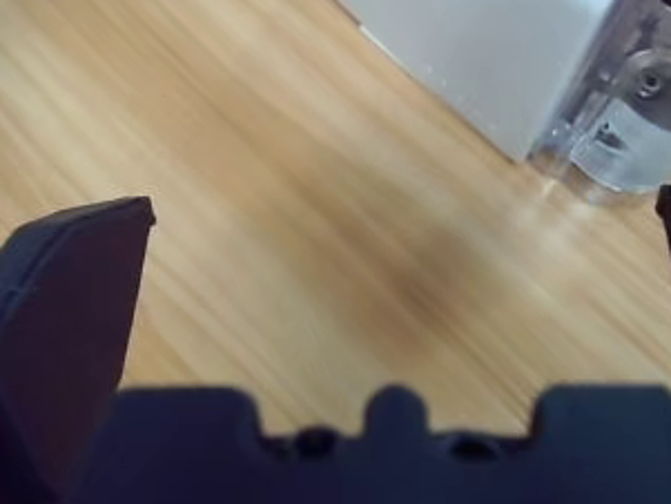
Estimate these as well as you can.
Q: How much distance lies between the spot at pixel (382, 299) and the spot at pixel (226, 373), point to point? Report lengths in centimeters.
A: It's about 8.7 centimeters.
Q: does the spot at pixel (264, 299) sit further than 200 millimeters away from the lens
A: Yep.
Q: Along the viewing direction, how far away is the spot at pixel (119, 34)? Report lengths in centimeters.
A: Depth: 39.7 centimeters.
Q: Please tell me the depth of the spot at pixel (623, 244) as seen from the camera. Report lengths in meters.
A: About 0.346 meters from the camera.
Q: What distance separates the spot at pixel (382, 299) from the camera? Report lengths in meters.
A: It's about 0.347 meters away.
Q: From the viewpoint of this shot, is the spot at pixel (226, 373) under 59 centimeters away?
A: Yep.
